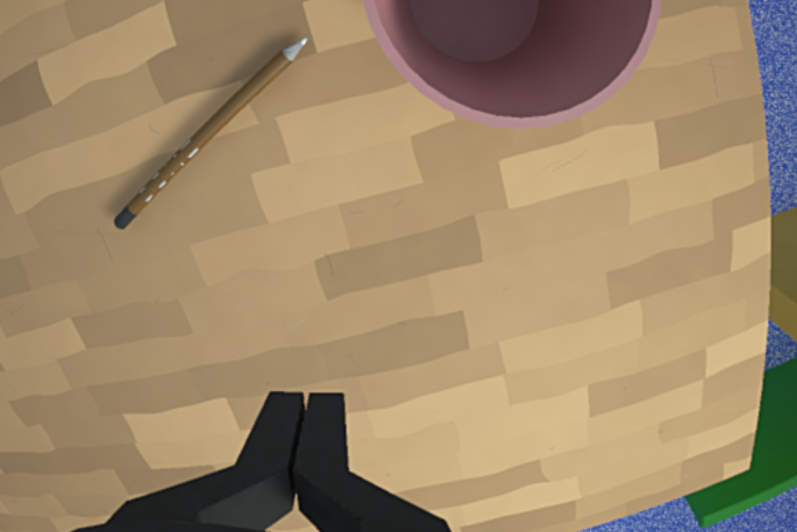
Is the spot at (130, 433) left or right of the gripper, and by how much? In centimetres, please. 13.5 centimetres left
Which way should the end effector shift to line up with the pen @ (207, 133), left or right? left
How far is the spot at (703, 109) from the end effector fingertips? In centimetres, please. 22.2 centimetres
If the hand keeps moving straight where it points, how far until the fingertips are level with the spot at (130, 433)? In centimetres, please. 15.3 centimetres
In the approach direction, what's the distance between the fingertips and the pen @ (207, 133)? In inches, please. 5.4 inches
